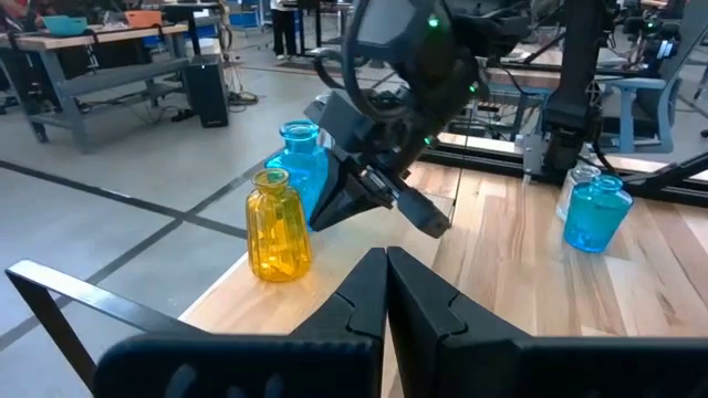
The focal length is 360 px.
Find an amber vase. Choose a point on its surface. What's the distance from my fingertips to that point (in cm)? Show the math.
Where the fingertips would meet: at (389, 264), depth ≈ 11.0 cm
Amber vase: at (279, 242), depth ≈ 35.9 cm
Ahead = object depth - fingertip depth = 35.9 - 11.0 = 24.9 cm
Right of the fingertips ≈ -8.7 cm
Down from the fingertips ≈ 2.2 cm
Straight-line distance = √(ahead² + right² + down²) = √(24.9² + (-8.7)² + 2.2²) = 26.5 cm
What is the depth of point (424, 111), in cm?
31.0
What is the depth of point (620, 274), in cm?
45.1
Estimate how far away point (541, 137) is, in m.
0.778
